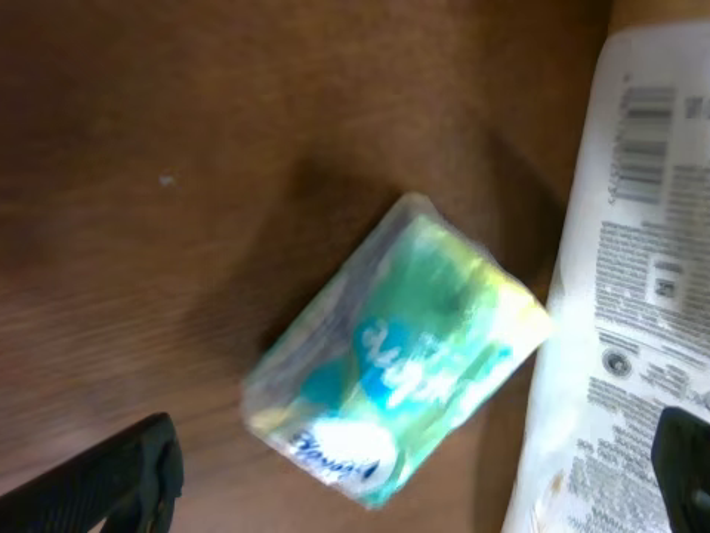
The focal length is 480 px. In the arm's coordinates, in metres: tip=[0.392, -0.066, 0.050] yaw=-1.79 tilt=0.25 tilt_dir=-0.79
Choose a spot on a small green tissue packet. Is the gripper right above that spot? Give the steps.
Small green tissue packet: pixel (423, 324)
Going straight down, the gripper lands at: (403, 382)
Gap right in the picture ≈ 0.005 m
Gap up in the picture ≈ 0.014 m
Picture right, in the arm's axes = (cos(yaw), sin(yaw)) = (cos(-1.79), sin(-1.79)) = (-0.217, -0.976)
Picture up, in the arm's axes = (-sin(yaw), cos(yaw)) = (0.976, -0.217)
Move = gap right × picture right + gap up × picture up = 0.005 × (-0.217, -0.976) + 0.014 × (0.976, -0.217) = (0.013, -0.008) m
Goal = tip + move = (0.392, -0.066) + (0.013, -0.008) = (0.405, -0.074) m
Distance to move = √(0.013² + (-0.008)²) = 0.015 m
Lined up (within 0.02 m)? 0.015 < 0.02, so yes
